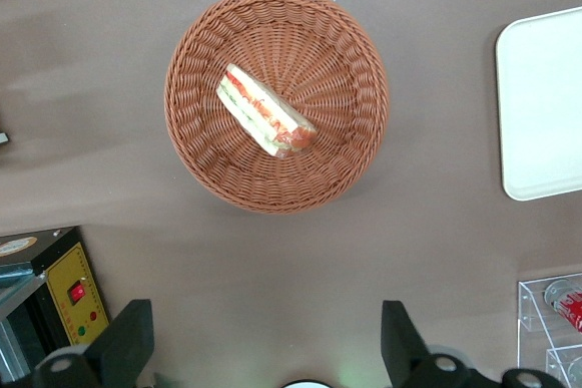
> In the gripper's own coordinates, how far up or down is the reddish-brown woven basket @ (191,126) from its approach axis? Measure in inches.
Go 2.5 in up.
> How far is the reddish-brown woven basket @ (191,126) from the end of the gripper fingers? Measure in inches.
16.4 in away.
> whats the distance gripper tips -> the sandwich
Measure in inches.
The sandwich is 12.8 in away.
